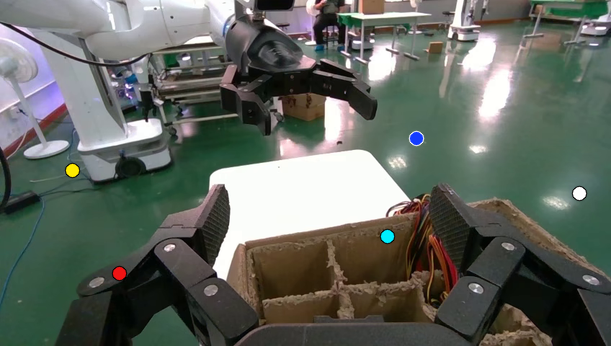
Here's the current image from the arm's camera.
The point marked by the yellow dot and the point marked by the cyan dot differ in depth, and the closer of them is the point marked by the cyan dot.
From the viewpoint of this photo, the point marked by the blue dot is 2.1 meters away.
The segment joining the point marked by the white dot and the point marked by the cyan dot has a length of 1.7 meters.
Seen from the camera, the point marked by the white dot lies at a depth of 1.5 meters.
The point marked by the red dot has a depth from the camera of 0.1 meters.
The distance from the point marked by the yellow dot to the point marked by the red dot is 2.3 meters.
